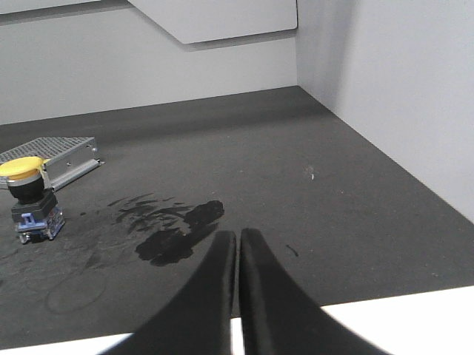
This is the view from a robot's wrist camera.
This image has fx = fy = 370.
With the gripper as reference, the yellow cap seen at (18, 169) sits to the left.
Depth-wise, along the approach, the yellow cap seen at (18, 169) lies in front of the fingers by 211 mm.
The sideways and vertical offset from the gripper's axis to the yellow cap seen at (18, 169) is 194 mm left and 52 mm down.
